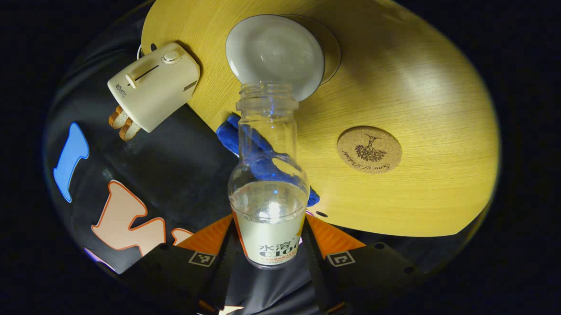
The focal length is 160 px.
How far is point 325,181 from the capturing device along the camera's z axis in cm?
32.5

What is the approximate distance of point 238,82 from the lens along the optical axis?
20.8 cm

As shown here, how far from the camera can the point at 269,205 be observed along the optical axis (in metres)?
0.092

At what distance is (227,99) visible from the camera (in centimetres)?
25.9

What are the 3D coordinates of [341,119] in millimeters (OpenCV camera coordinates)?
(74, -51, 169)

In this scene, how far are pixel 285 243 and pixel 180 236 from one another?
16.00 inches

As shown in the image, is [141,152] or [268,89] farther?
[141,152]

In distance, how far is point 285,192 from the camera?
95 mm

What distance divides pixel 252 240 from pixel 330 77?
0.591 feet

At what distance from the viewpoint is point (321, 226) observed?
0.114 metres

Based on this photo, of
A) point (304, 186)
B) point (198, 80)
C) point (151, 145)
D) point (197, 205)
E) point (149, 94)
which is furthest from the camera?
point (197, 205)

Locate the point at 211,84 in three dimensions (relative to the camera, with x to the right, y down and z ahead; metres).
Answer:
(-0.130, -0.159, 0.242)

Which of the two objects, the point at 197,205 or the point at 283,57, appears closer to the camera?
the point at 283,57

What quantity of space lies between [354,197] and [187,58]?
47.3 centimetres

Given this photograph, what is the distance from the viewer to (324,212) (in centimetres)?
50.9

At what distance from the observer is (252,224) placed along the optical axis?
9.5 cm

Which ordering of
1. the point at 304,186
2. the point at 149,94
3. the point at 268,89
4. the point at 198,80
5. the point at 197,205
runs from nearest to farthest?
the point at 268,89, the point at 304,186, the point at 149,94, the point at 198,80, the point at 197,205

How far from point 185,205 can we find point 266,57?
44.6 centimetres

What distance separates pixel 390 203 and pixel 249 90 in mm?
339

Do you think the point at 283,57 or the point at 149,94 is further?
the point at 149,94

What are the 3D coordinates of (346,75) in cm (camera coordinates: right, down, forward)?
(6.5, -8.9, 11.7)

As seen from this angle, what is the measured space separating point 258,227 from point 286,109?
90mm

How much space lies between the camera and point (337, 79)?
12.6 cm
